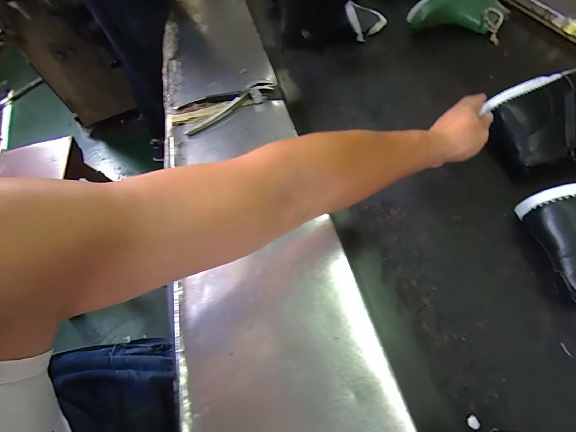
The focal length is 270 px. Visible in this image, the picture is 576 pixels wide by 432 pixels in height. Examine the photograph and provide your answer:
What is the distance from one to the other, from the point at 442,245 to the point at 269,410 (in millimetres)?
319

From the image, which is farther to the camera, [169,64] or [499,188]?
[169,64]

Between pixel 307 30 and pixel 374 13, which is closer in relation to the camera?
pixel 307 30

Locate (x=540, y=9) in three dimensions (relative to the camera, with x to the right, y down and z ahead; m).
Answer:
(0.613, -0.501, 0.664)

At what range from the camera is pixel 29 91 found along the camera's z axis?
174.2 cm

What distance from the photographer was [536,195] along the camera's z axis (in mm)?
374

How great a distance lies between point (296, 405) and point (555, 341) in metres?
0.320

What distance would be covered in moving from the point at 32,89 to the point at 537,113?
2465 millimetres

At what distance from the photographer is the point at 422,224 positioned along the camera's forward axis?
0.428 metres

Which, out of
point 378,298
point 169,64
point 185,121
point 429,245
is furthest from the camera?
point 169,64

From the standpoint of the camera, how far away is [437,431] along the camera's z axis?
30.1cm

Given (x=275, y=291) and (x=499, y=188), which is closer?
(x=275, y=291)

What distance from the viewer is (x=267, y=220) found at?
24.4cm

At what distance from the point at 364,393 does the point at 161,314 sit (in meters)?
0.983

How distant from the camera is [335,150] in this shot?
0.887 ft

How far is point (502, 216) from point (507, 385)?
24.1 cm

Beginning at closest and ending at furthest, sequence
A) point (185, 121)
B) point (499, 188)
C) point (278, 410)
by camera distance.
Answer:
point (278, 410) < point (499, 188) < point (185, 121)

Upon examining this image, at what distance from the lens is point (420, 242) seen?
1.356 ft

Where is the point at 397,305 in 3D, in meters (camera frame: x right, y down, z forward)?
(0.146, 0.120, 0.364)

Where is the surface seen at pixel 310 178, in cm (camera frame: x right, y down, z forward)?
(2.1, -3.6, 25.9)

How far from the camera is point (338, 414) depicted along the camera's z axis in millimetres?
274

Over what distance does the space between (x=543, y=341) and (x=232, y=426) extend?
374 millimetres

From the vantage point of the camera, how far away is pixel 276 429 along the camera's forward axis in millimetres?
274
